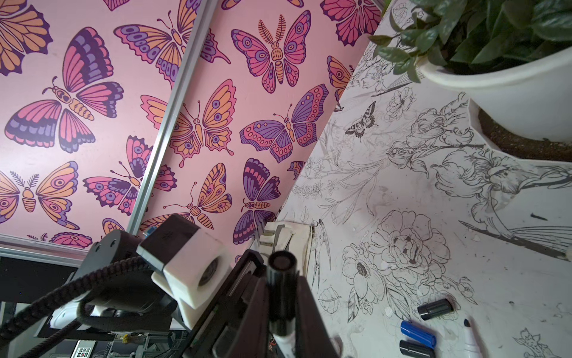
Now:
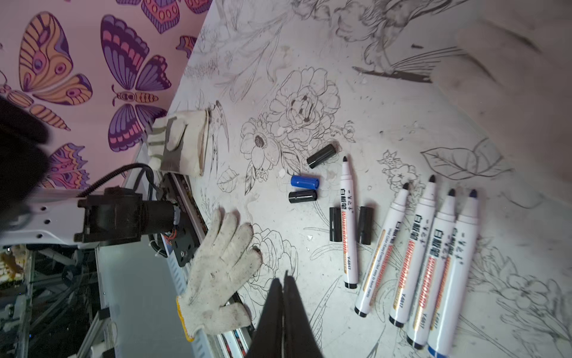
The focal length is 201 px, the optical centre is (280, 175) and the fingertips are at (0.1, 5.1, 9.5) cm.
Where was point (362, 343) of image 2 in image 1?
out of view
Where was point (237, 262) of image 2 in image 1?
out of view
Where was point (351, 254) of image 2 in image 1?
out of view
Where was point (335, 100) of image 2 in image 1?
[443, 250]
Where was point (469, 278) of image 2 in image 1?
out of view
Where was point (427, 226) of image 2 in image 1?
out of view
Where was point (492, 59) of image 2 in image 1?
out of view
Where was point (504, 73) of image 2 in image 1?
out of view
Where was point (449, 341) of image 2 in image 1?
out of view
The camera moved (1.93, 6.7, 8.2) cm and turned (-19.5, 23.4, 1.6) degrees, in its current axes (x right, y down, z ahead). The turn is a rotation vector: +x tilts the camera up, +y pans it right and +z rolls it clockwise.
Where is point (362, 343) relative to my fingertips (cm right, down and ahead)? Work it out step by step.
Same point in image 1: out of view, so can't triangulate
Estimated depth: about 20.2 cm
Right of the camera: about 8.2 cm
Down from the camera: about 15.7 cm
From the fingertips = (right, down, depth) - fingertips = (8.2, 15.7, 20.2) - (0.1, 5.1, 9.5) = (8.1, 10.6, 10.7) cm
Would the fingertips close on that exact spot? no
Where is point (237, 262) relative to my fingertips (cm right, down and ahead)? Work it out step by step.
Same point in image 1: out of view, so can't triangulate
Estimated depth: about 31.1 cm
Right of the camera: about -6.7 cm
Down from the camera: about 12.6 cm
From the fingertips = (right, down, depth) - fingertips = (-6.7, 12.6, 31.1) - (0.1, 5.1, 9.5) = (-6.8, 7.5, 21.6) cm
Would the fingertips close on that exact spot? no
